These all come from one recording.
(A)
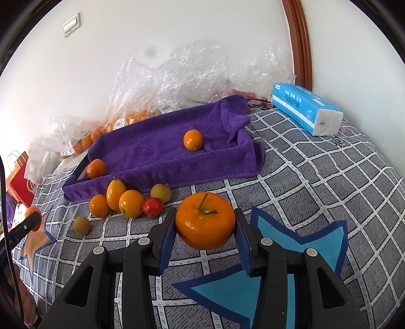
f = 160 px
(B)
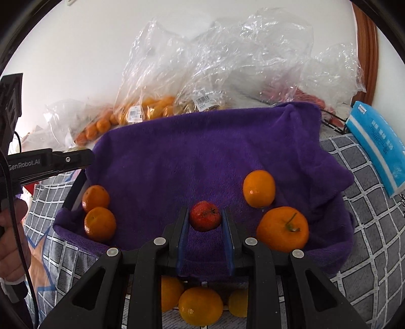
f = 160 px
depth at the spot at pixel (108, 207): 17.2 cm
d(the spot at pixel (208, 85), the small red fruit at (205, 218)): 22.2 cm
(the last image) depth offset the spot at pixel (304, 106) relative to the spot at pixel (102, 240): 6.5 cm
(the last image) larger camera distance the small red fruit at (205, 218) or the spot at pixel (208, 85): the spot at pixel (208, 85)
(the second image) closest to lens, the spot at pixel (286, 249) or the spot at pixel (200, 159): the spot at pixel (286, 249)
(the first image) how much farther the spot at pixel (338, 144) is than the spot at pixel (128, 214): 3.2 cm
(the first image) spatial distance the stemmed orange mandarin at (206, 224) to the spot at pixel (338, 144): 26.0 cm
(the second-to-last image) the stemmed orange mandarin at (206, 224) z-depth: 9.3 cm
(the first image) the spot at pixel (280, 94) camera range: 28.0 cm
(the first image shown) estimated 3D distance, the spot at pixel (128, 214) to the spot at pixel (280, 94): 35.5 cm
